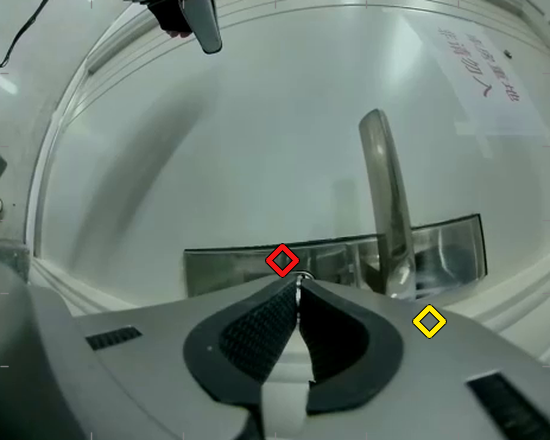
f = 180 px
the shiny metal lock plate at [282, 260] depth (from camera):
6.6 inches
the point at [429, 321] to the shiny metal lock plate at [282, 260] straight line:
5.1 inches
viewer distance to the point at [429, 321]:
1.9 inches
